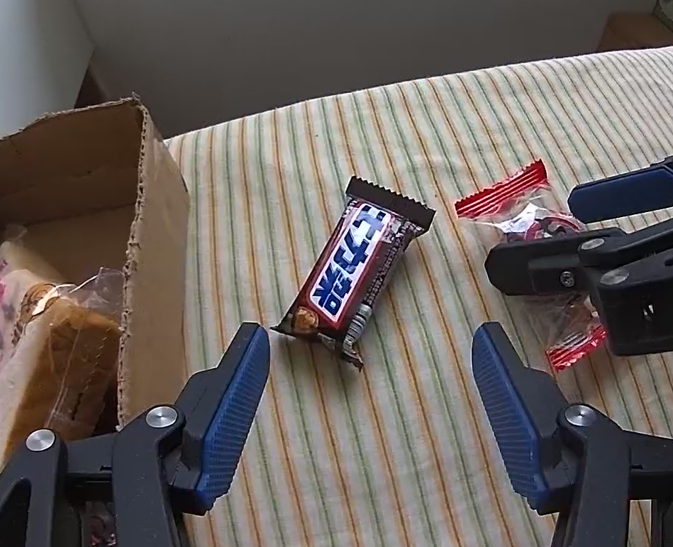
I want to know how far the packet located at <511, 212> is from the camera. 0.168 meters.
I want to know how far the bagged bread loaf located at <25, 365> is from the camera. 0.107 meters.
I want to know how far the cardboard box located at <153, 201> is from the camera. 0.152 meters.
I want to know how far the brown chocolate bar located at <359, 269> is from the camera. 0.168 meters.
